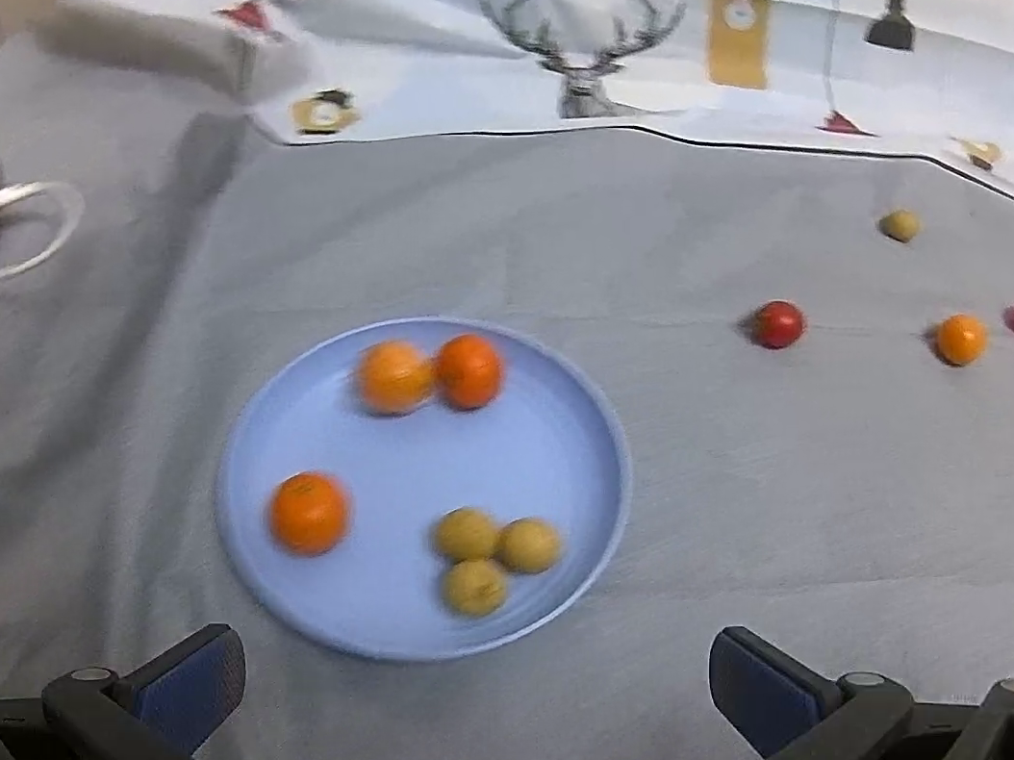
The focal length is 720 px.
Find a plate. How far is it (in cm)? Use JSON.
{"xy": [580, 433], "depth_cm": 36.8}
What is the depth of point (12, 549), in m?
0.259
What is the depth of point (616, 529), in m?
0.321
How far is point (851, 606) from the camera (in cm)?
32.3
